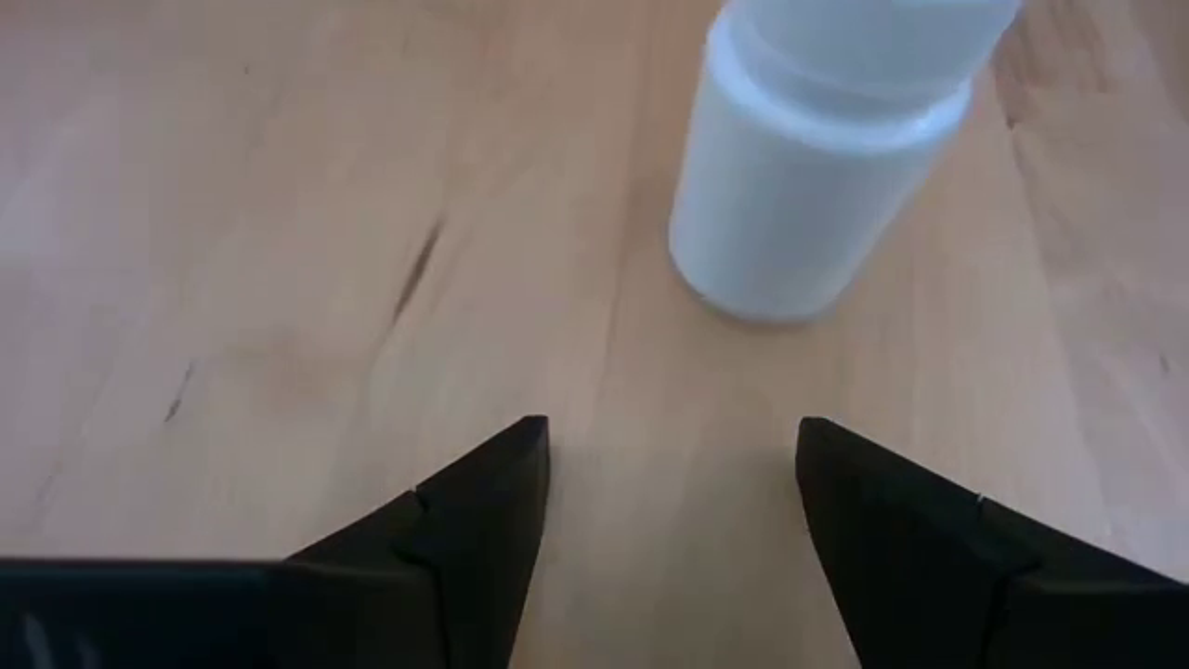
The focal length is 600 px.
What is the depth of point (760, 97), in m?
0.083
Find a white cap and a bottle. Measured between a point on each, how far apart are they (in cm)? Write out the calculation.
White cap: at (874, 47), depth ≈ 7.2 cm
Bottle: at (831, 101), depth ≈ 8.0 cm
Difference in the image plane ≈ 0.5 cm
Depth difference = 8.0 - 7.2 = 0.8 cm
Distance = sqrt(difference in the image plane^2 + depth difference^2) = sqrt(0.5^2 + 0.8^2) = 0.9 cm
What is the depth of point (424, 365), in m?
0.123
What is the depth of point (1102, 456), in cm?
12.3
